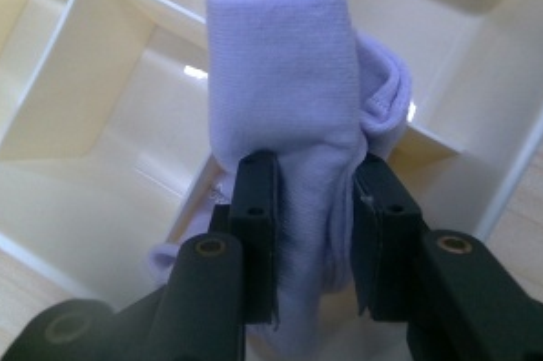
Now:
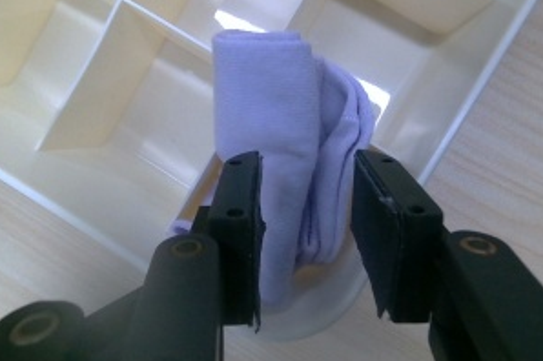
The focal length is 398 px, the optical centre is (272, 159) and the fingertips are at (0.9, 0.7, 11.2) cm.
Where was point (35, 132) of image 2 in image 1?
out of view
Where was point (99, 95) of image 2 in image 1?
[72, 91]
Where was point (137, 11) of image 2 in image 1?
out of view
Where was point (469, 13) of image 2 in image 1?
out of view
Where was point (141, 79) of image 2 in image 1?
[128, 74]
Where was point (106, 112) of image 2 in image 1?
[86, 113]
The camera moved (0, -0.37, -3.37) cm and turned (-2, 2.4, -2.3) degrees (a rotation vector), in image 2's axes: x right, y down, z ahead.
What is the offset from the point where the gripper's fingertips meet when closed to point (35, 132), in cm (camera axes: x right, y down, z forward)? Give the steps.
Same point in image 1: out of view, so can't triangulate
Estimated depth ≈ 16.0 cm
Right of the camera = (x - centre x) * depth / focal length = (35 - 272) * 16.0 / 398 = -9.5 cm
Down from the camera = (y - centre y) * depth / focal length = (132 - 159) * 16.0 / 398 = -1.1 cm
From the fingertips = (right, down, depth) - fingertips = (-9.5, -1.1, 16.0) - (0.9, 0.7, 11.2) = (-10.4, -1.8, 4.8) cm
Would closing now pinch that exact spot? no
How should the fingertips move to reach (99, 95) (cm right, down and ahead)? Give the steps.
Same point in image 1: (72, 91)
Lens distortion: small
Without the rotation = (72, 91) rotated by (2, -2.4, 2.3) degrees = (52, 66)
Shift in x = 52 - 99 = -47 px
Pixels from centre = 52 - 272 = -220 px
Depth = (focal length * move right - pixels from centre * move ahead) / shift = (398 * 0 - (-220) * (-3.37)) / (-47) = (0 - 741.4) / (-47) = -741.4 / (-47) = 15.8 cm
Right of the camera = (x - centre x) * depth / focal length = (99 - 272) * 15.8 / 398 = -6.9 cm
Down from the camera = (y - centre y) * depth / focal length = (95 - 159) * 15.8 / 398 = -2.5 cm
From the fingertips = (right, down, depth) - fingertips = (-6.9, -2.5, 15.8) - (0.9, 0.7, 11.2) = (-7.8, -3.2, 4.6) cm
Would closing now pinch that exact spot? no
